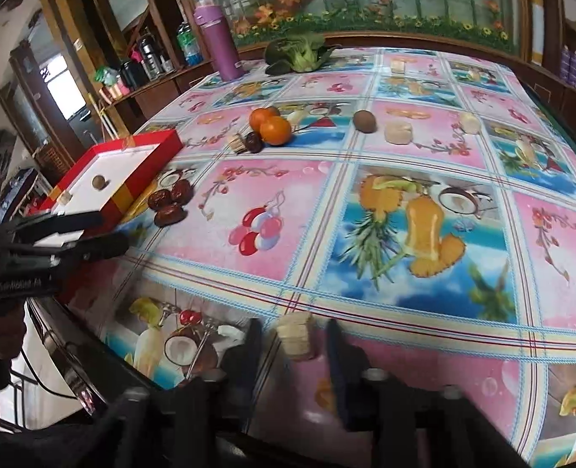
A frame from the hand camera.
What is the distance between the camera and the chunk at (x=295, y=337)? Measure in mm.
The camera is 111 millimeters from the chunk at (x=295, y=337).
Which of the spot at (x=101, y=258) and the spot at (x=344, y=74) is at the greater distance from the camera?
That's the spot at (x=344, y=74).
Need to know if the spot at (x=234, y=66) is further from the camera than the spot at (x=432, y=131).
Yes
